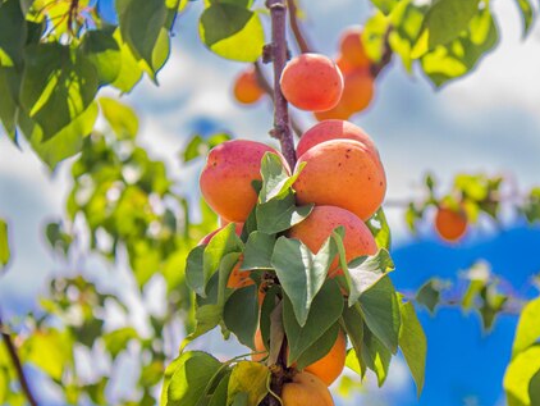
the apricot seen at (342,177) measured width ... 4.6 centimetres
the cluster of apricot seen at (333,208) depth ... 71.6 centimetres
depth of the apricot seen at (342,177) ... 73.0 centimetres
